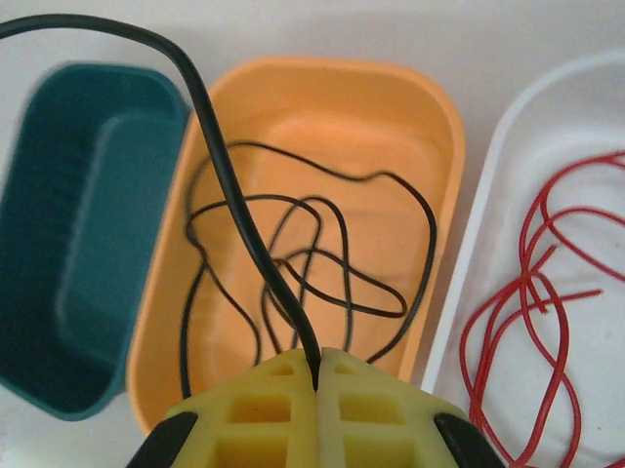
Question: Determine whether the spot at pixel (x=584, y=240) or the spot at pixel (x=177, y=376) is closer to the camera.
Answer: the spot at pixel (x=584, y=240)

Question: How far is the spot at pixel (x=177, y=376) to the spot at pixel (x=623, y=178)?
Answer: 29.2cm

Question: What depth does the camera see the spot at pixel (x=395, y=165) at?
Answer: 24.9cm

